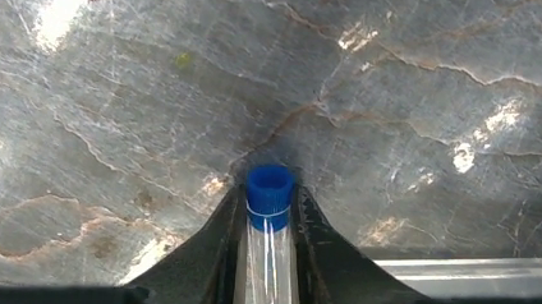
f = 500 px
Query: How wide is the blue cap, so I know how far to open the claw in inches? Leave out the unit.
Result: 0.5
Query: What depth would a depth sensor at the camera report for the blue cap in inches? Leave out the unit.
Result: 5.6
